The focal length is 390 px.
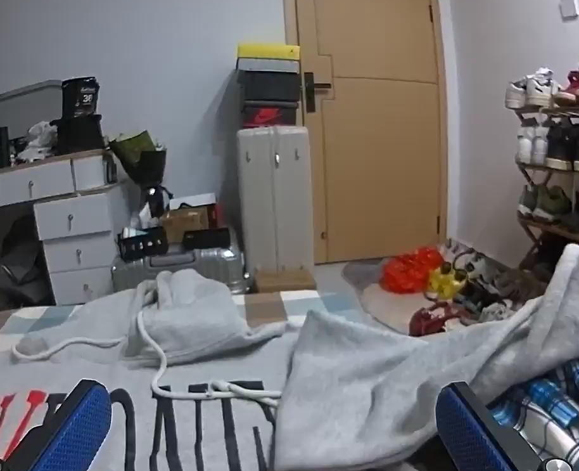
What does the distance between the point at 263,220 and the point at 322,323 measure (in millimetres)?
1073

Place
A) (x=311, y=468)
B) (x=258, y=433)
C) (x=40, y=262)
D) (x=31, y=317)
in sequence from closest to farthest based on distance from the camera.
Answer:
(x=311, y=468), (x=258, y=433), (x=31, y=317), (x=40, y=262)

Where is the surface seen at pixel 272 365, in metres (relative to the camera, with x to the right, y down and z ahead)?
(-0.020, 0.156, 0.455)

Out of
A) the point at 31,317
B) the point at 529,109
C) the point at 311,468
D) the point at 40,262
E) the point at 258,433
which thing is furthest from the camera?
the point at 40,262

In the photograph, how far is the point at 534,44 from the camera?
4.377 ft

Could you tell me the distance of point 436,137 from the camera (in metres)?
2.049

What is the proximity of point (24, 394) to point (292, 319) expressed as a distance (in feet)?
1.289

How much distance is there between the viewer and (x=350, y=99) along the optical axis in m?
1.917

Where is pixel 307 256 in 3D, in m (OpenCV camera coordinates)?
(0.072, 0.083, 1.569)

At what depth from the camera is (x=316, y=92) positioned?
187.9 cm

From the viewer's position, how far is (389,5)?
1823 millimetres

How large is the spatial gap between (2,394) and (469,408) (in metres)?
0.490

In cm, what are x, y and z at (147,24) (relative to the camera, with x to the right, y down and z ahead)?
(-67.5, -105.2, 163.8)

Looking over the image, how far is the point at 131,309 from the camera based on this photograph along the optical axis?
57.4cm

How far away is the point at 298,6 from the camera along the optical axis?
5.749 ft

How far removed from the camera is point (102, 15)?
157.6cm

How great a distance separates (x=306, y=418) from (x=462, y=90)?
212.3cm

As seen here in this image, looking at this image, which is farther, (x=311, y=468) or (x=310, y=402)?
(x=310, y=402)

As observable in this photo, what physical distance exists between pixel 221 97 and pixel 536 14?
1.540 metres

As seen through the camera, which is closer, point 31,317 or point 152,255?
point 31,317

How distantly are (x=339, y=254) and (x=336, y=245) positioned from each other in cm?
5.5

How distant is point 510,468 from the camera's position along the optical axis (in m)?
0.064

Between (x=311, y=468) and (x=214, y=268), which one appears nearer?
(x=311, y=468)
